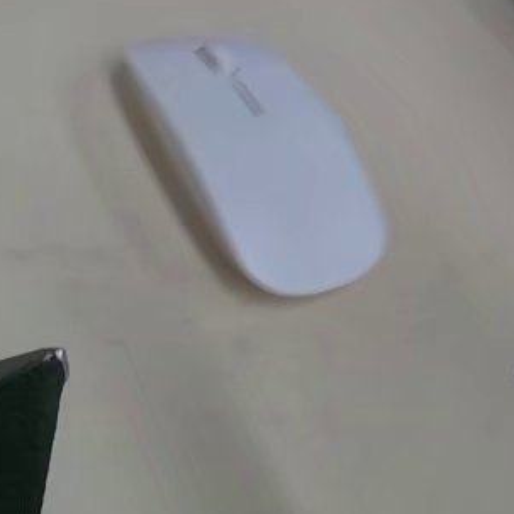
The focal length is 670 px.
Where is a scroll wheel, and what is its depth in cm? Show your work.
Position in the image: (216, 56)
Edges: (203, 44), (233, 74)
Size in the image = sqrt((233 - 203)**2 + (74 - 44)**2) = 42 px
Real size ~ 1.5 cm
Depth = focal length * real size / size in the image = 670 * 1.5 / 42 = 23.9 cm
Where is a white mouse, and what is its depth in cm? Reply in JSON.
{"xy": [268, 158], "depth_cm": 21.8}
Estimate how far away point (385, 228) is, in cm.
22.6
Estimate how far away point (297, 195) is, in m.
0.21
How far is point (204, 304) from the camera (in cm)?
18.8
